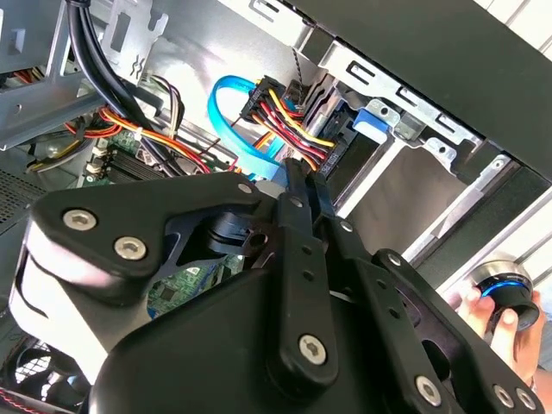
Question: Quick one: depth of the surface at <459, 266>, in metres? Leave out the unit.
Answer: 0.179

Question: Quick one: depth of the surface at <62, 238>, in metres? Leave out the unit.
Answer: 0.065

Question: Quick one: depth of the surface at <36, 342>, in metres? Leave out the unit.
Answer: 0.343

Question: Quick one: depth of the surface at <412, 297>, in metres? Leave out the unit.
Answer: 0.106

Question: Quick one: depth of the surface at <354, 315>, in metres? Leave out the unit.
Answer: 0.089

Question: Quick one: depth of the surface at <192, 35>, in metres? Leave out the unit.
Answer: 0.292

